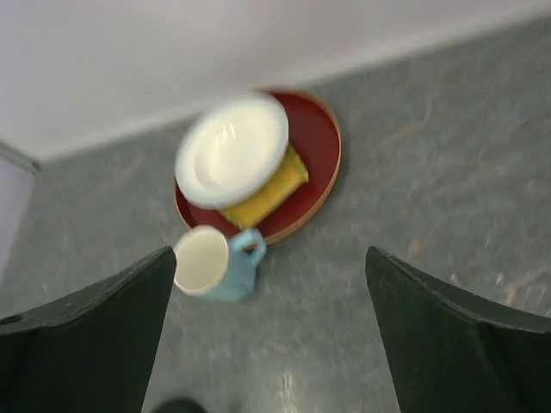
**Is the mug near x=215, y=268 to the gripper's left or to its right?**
Left.

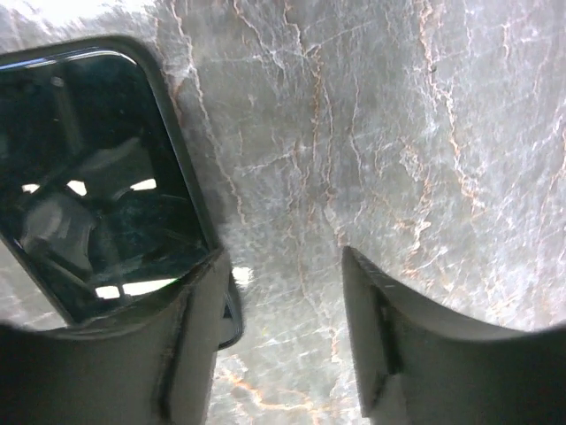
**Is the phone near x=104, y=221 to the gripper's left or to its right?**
Left.

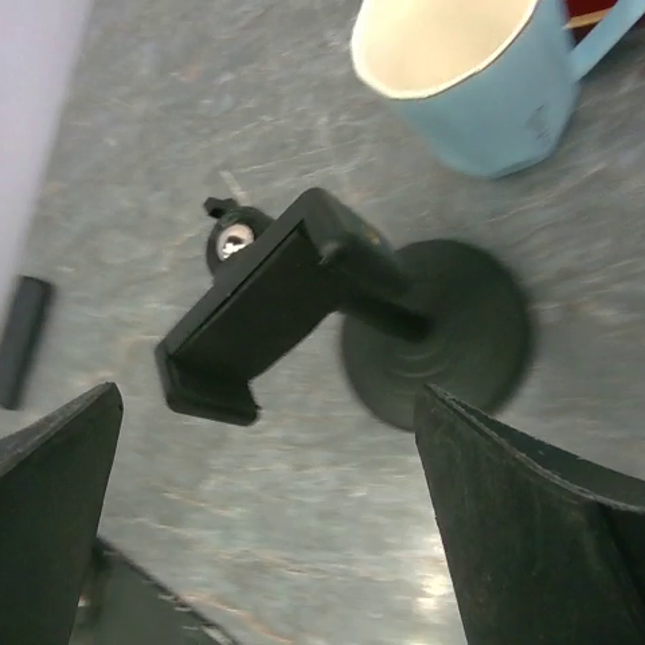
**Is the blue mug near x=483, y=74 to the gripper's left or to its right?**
Right.

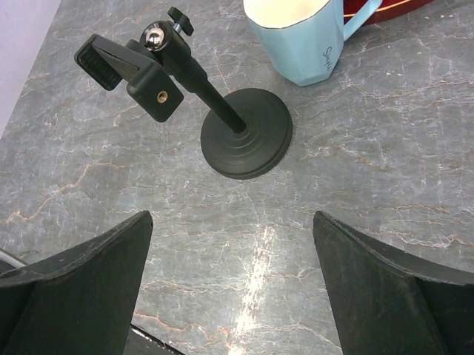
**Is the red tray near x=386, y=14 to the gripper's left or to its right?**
Right.

